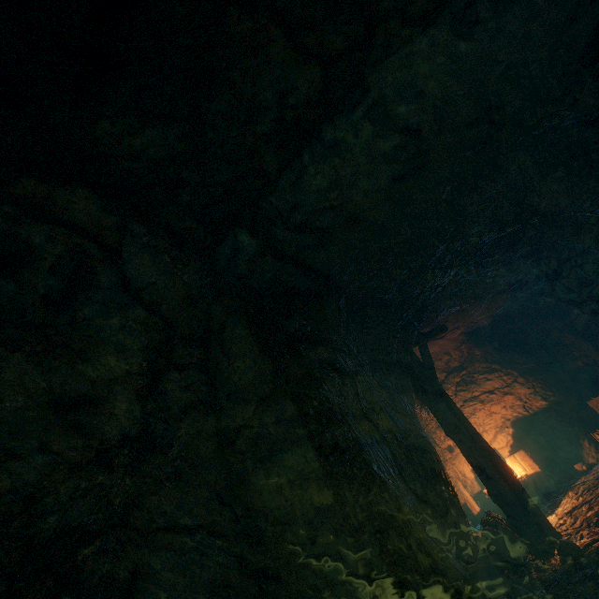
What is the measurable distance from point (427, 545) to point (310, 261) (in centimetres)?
327

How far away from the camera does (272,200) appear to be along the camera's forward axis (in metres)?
3.89

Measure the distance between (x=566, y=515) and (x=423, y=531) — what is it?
17.2ft

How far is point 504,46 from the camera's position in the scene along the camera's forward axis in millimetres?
3182

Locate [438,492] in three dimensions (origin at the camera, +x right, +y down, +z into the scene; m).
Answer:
(2.16, 3.01, 4.66)

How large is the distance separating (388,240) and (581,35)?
2.95 metres

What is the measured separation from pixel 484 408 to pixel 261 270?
9.80m

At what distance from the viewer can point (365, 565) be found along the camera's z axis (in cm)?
236

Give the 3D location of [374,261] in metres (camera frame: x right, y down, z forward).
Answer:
(1.24, -0.62, 4.93)

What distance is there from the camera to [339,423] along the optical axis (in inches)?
128

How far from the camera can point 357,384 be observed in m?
4.39

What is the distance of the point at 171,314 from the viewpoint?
137 inches

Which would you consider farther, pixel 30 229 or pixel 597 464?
pixel 597 464

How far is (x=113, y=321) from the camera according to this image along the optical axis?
2.96 metres

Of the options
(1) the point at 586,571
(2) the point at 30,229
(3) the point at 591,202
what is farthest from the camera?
(3) the point at 591,202

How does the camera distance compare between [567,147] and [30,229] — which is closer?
[30,229]

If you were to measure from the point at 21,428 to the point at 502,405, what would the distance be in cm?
1174

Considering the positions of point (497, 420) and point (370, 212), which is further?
point (497, 420)

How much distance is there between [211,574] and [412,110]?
5147 mm

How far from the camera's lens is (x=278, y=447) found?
298 centimetres

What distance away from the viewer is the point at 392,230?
178 inches

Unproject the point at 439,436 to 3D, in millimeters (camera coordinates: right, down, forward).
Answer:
(4865, 4768, 10414)

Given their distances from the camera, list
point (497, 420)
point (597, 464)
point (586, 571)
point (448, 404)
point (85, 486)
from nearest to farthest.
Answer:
1. point (85, 486)
2. point (586, 571)
3. point (448, 404)
4. point (597, 464)
5. point (497, 420)
